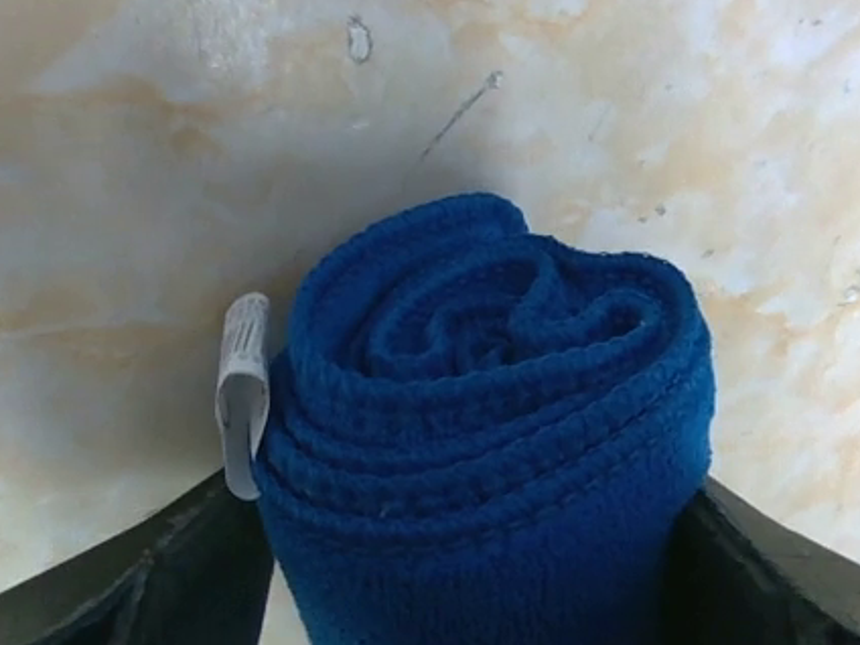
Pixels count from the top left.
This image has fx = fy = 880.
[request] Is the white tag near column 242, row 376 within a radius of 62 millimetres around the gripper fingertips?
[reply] yes
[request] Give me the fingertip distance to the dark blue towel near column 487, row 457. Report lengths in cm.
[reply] Close to 4.3 centimetres.
